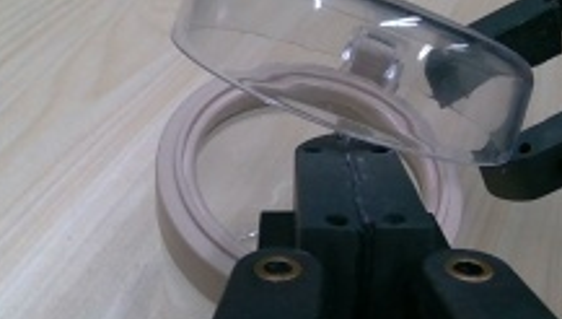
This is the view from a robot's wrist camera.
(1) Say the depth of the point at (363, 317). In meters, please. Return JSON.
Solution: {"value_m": 0.083}
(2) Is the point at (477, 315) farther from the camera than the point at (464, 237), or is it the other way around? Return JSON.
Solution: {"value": "point at (464, 237)"}
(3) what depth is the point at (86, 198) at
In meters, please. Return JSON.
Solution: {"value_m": 0.242}
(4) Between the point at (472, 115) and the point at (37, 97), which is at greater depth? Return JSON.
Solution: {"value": "point at (37, 97)"}
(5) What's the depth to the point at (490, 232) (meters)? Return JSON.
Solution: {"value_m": 0.257}
